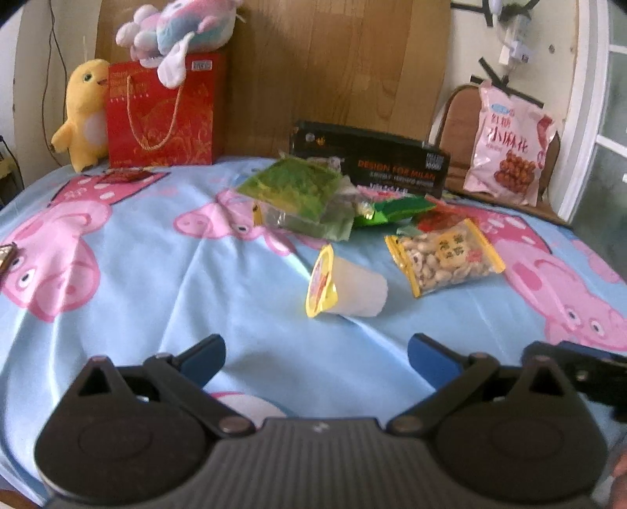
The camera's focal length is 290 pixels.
Q: Camera distance of point (x=488, y=344)?
A: 0.181 metres
Q: Which is farther from the spot the photo was taken from, point (x=189, y=131) or point (x=315, y=314)?
A: Point (x=189, y=131)
Q: Of the two, point (x=127, y=170) and point (x=122, y=349), which one is farther back?
A: Point (x=127, y=170)
Q: Who is nearer to the camera, point (x=243, y=428) or point (x=417, y=136)?
A: Point (x=243, y=428)
